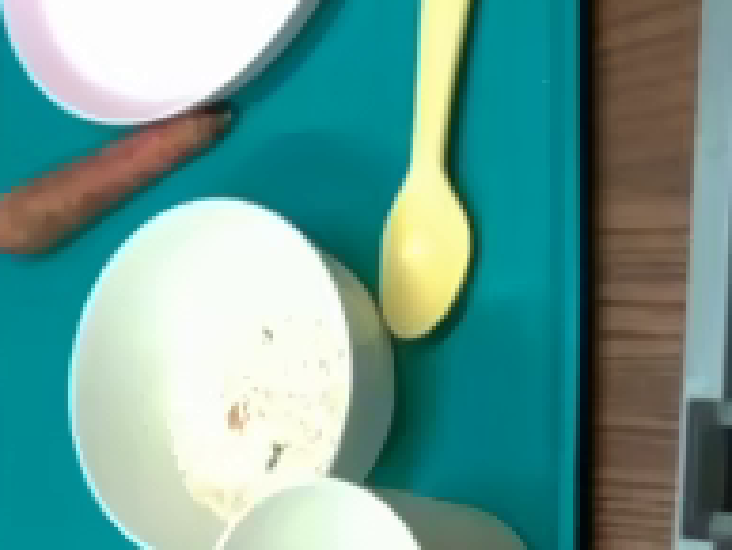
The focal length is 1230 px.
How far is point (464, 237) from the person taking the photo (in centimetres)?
39.7

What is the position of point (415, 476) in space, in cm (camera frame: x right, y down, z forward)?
(1.7, 6.7, 40.6)

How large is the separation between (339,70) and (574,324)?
0.138m

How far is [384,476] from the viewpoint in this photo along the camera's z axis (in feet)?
1.353

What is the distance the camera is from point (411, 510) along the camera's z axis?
31.5cm

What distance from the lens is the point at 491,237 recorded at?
401 millimetres

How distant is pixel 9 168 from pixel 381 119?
196mm

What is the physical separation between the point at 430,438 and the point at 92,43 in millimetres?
228

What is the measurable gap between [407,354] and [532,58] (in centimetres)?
10.5

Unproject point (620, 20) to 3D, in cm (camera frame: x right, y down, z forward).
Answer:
(8.1, -8.0, 38.9)

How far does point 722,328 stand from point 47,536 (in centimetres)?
33.3

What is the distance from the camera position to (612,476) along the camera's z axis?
1.212 ft

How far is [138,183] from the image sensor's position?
1.589 feet

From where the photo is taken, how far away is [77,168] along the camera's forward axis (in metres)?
0.489

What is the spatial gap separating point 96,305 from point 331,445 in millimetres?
97

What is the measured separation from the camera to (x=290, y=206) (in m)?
0.451

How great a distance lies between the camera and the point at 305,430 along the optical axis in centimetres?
41.3

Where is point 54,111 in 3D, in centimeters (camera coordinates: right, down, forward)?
(-13.1, -6.9, 53.3)
